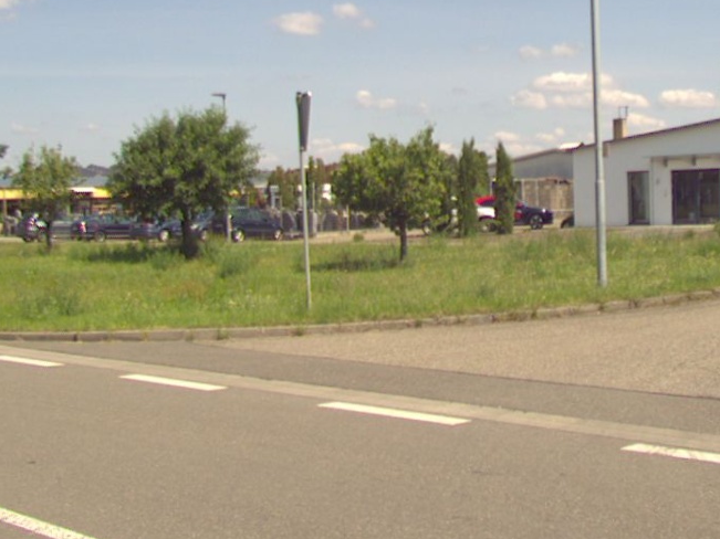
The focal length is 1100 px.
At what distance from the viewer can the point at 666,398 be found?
30.0 feet

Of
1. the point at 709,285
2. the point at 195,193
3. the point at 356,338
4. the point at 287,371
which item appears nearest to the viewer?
the point at 287,371

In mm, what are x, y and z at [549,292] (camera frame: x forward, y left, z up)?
(16934, -2931, -335)

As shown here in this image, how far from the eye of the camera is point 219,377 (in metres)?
11.7

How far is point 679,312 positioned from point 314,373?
5670 mm

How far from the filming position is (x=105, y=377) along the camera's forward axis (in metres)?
12.1

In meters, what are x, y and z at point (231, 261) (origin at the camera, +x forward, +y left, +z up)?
(30.46, 3.46, 0.25)

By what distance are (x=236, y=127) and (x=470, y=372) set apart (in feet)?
63.1

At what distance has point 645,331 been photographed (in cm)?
1291

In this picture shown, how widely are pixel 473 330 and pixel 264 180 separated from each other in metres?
16.9

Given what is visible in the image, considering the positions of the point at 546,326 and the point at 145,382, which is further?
the point at 546,326

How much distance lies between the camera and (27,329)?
15655 mm

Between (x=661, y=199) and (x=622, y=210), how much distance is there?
1.95 metres

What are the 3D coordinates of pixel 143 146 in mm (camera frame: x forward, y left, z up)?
(29567, 5726, 3201)

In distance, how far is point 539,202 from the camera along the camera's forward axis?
72.9 m

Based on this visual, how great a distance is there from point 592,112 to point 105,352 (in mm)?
7396

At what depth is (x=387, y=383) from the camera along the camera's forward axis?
34.6ft

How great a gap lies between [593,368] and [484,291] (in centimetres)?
675

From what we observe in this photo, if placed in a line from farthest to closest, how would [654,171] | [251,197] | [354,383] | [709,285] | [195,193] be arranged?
[654,171]
[251,197]
[195,193]
[709,285]
[354,383]

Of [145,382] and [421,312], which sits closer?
[145,382]

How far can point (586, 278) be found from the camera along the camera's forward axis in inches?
736

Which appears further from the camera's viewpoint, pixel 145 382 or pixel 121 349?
pixel 121 349

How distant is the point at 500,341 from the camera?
12.9 meters
